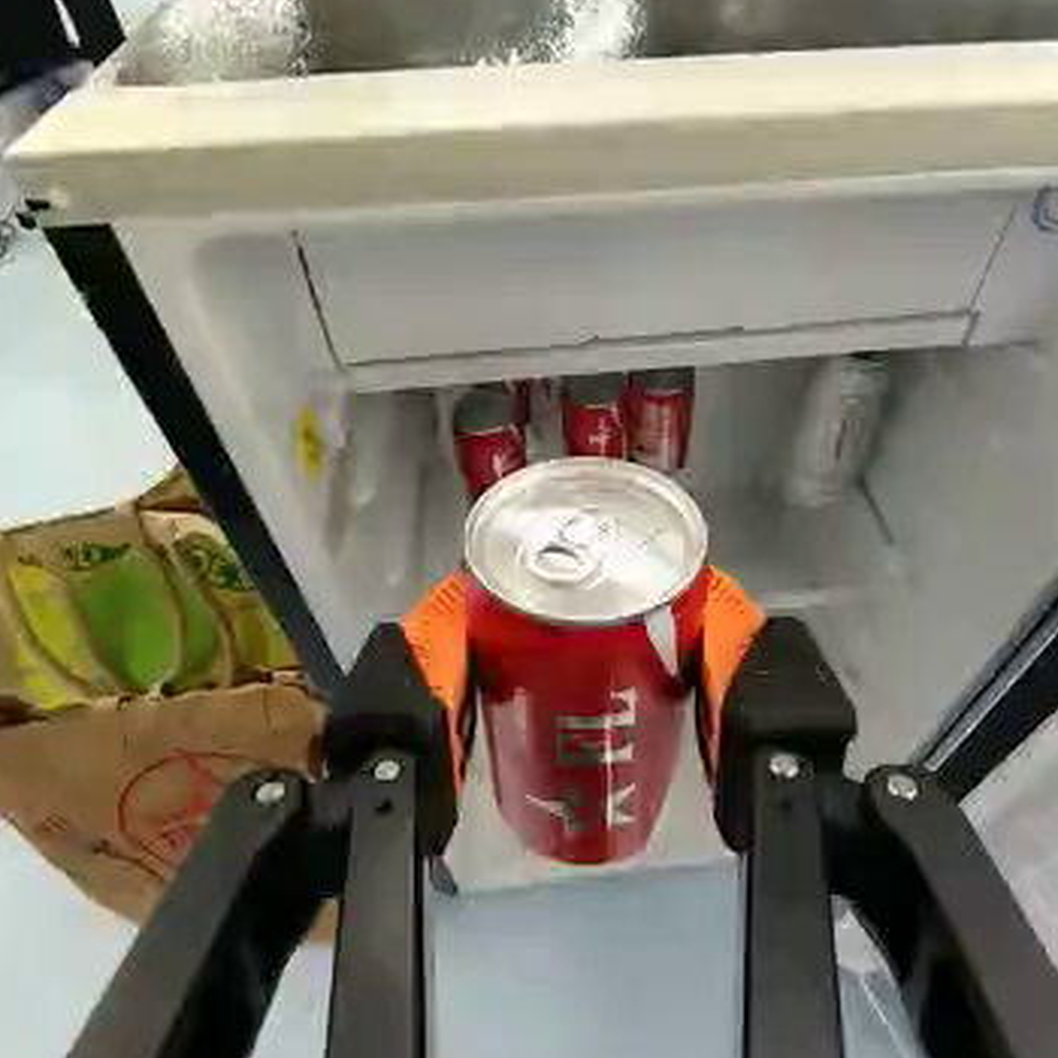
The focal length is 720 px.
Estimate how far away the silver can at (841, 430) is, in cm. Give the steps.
Actual size ≈ 6.0 cm
Endpoints: (798, 418), (874, 440)
Apparent size = sqrt((874 - 798)^2 + (440 - 418)^2) = 79 px
Depth = focal length * actual size / apparent size = 720 * 6.0 / 79 = 54.7 cm
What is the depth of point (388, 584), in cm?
46.1
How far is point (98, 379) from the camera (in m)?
1.398
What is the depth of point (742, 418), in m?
0.648
